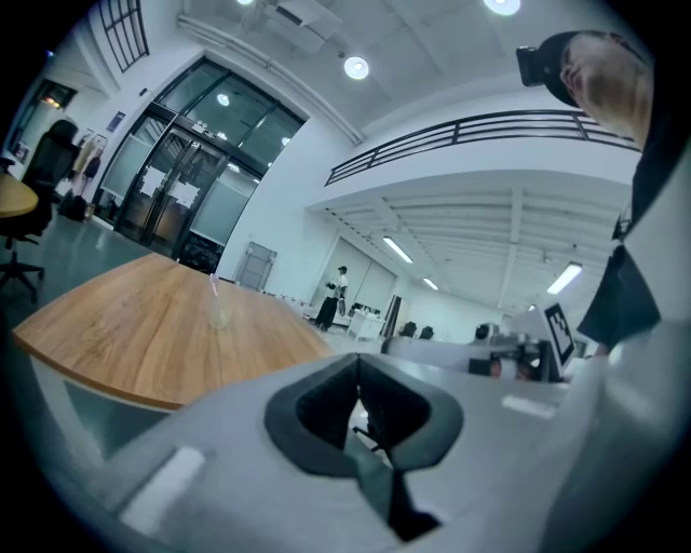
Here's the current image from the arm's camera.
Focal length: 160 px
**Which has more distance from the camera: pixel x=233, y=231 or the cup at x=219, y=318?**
Pixel x=233, y=231.

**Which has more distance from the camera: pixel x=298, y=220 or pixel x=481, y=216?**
Pixel x=298, y=220.

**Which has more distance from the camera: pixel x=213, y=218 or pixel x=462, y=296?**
Pixel x=462, y=296.

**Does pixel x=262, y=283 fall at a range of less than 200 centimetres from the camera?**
Nope.

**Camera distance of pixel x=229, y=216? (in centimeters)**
283 centimetres.

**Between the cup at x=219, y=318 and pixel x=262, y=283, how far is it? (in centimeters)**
295 centimetres.

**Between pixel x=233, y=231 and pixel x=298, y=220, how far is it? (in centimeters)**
138 centimetres.

